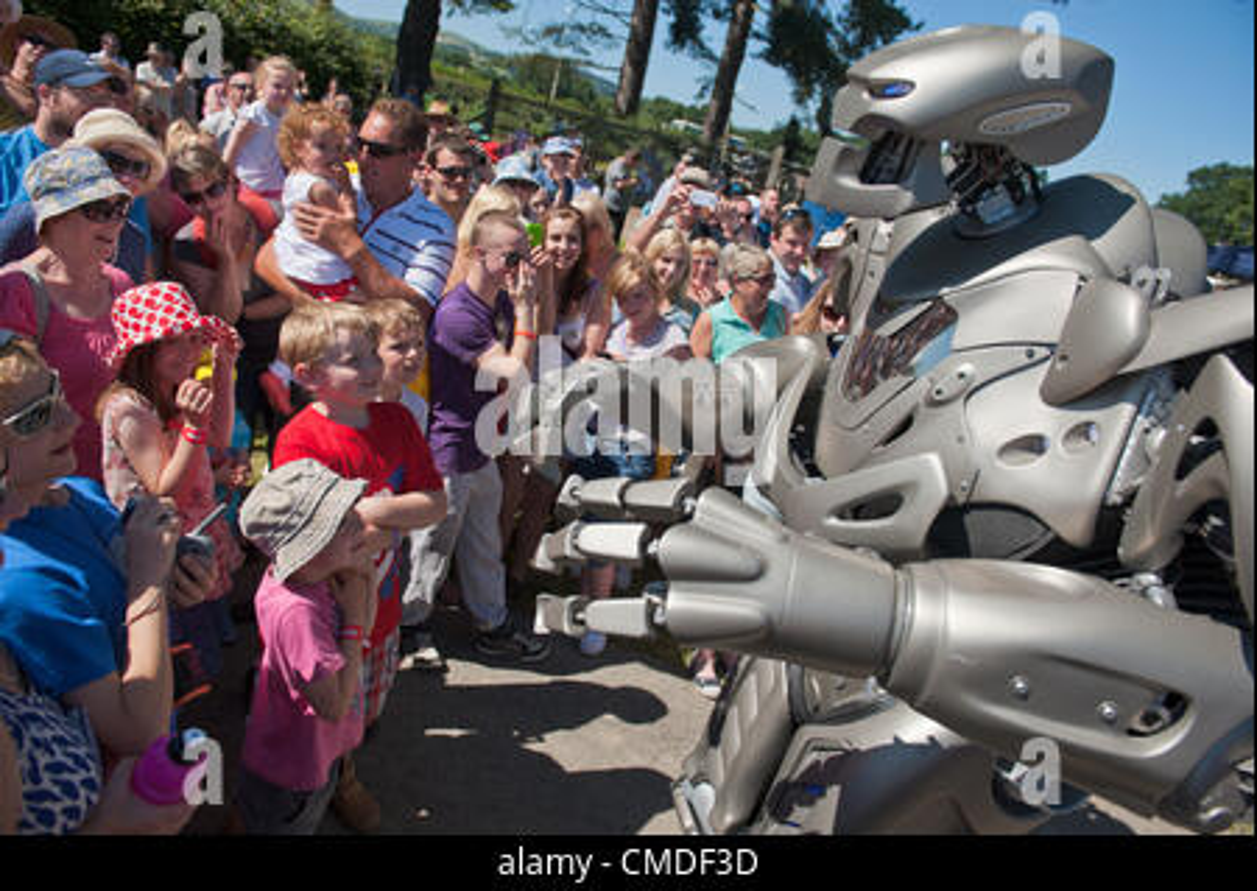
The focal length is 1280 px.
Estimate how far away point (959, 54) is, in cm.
239.1
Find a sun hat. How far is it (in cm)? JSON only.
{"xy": [160, 319], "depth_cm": 330.0}
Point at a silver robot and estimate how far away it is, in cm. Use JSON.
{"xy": [967, 487], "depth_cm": 234.0}
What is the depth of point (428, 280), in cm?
406.3
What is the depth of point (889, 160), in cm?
265.5
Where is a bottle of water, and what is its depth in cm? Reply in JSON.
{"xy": [166, 769], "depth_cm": 239.1}
